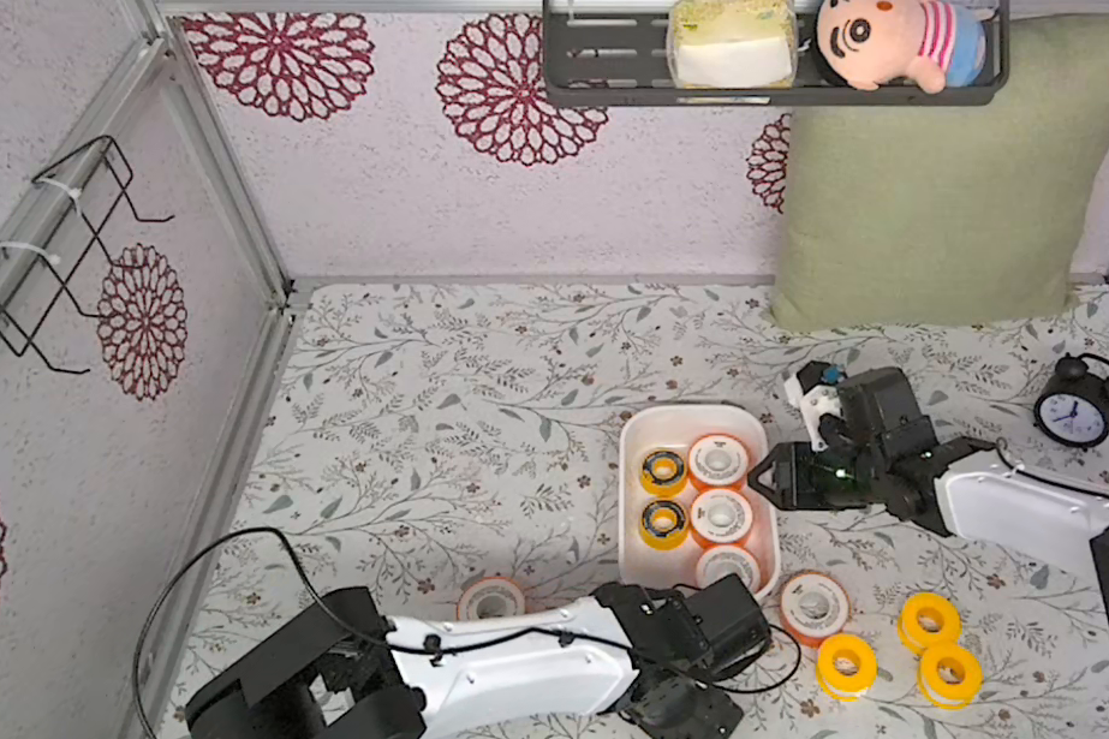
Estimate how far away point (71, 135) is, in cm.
84.7
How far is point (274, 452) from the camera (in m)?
1.069
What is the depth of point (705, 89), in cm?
91.5
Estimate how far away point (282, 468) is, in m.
1.054
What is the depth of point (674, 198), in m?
1.193
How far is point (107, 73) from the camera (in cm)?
90.7
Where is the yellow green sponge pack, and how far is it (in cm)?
(719, 40), 91.7 cm
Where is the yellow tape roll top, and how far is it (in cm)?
(926, 619), 92.0 cm
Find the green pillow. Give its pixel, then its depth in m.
(894, 214), 1.032 m
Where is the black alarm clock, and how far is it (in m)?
(1084, 394), 1.020 m
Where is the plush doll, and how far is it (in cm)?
(876, 29), 85.9 cm
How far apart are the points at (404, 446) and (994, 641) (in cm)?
69.3
